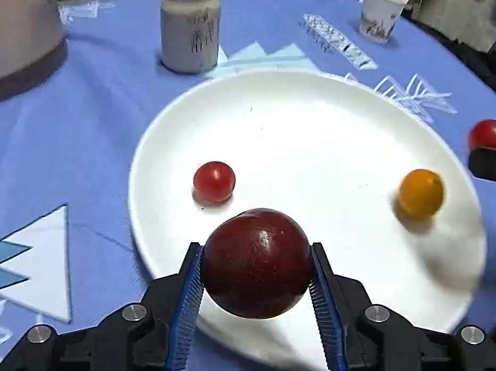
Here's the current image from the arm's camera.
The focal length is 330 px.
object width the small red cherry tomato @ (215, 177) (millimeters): 27
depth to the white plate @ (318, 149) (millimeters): 273
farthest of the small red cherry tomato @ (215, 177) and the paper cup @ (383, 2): paper cup
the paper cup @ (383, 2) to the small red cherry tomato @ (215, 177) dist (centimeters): 40
